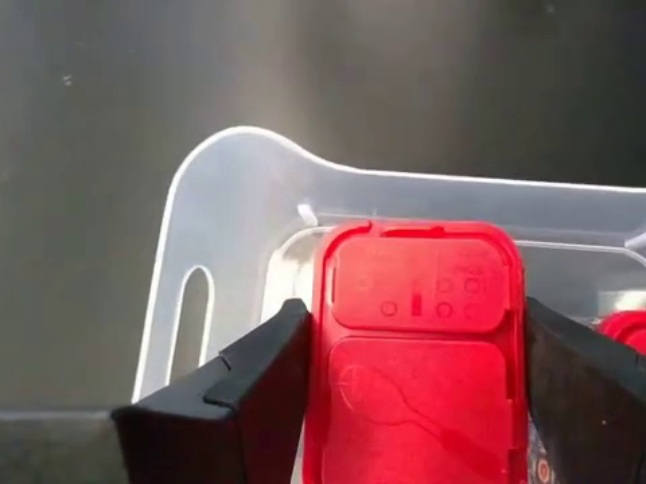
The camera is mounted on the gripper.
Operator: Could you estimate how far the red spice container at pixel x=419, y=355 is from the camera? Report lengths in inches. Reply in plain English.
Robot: 3.7 inches, roughly.
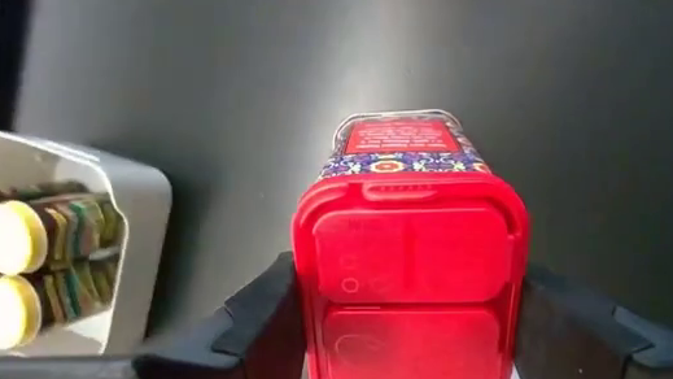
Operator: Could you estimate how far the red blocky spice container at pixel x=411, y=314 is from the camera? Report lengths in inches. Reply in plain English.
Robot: 3.5 inches, roughly.
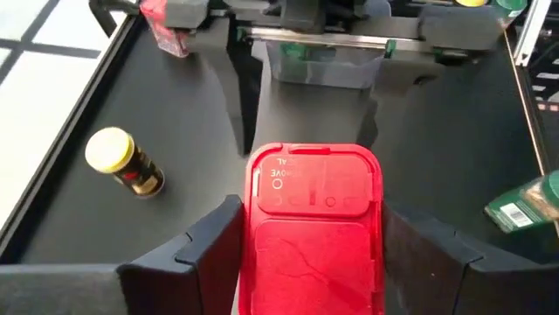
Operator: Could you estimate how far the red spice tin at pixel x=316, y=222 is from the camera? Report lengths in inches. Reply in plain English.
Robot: 3.9 inches, roughly.
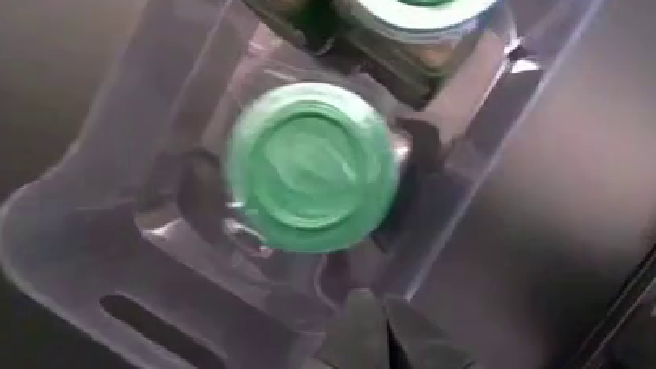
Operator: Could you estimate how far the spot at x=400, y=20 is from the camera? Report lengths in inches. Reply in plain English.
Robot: 5.2 inches, roughly.
